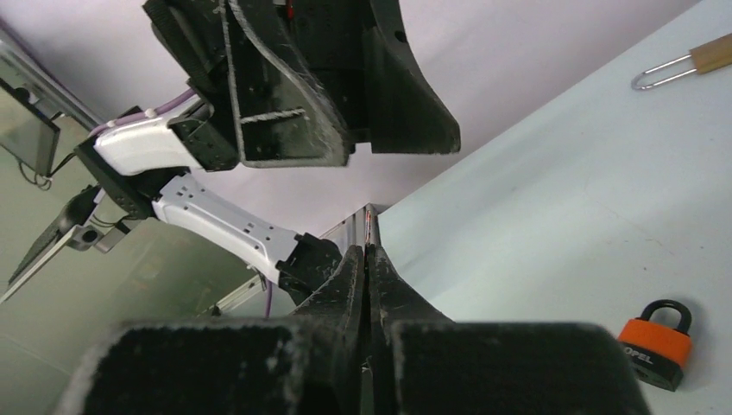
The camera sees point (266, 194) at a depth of 81.7 cm.
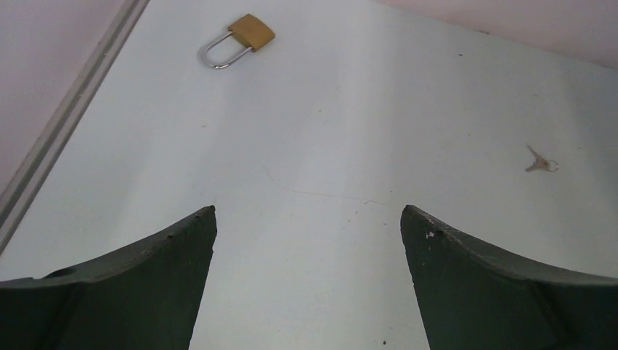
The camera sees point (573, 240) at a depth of 43.6 cm.
